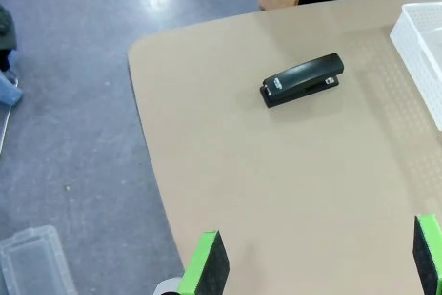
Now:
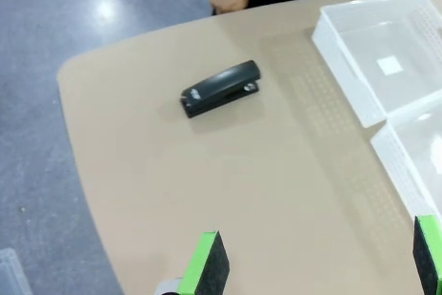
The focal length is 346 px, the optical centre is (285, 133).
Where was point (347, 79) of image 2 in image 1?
[425, 80]
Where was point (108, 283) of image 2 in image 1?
[149, 268]
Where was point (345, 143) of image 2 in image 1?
[420, 145]
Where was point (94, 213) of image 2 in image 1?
[163, 199]
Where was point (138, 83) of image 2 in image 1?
[215, 68]
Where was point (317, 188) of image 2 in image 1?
[392, 188]
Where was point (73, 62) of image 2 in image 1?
[145, 42]
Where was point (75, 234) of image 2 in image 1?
[119, 217]
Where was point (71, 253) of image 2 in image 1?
[114, 235]
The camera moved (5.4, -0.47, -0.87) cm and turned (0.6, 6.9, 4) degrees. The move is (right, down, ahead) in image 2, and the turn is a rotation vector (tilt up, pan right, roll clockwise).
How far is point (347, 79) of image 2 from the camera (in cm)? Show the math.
Match in image 1: (425, 80)
Lens distortion: too large to triangulate
Depth by eye ≈ 55.7 cm
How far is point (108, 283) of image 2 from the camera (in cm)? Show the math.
Match in image 1: (149, 268)
Lens distortion: too large to triangulate
Depth by eye ≈ 108.7 cm
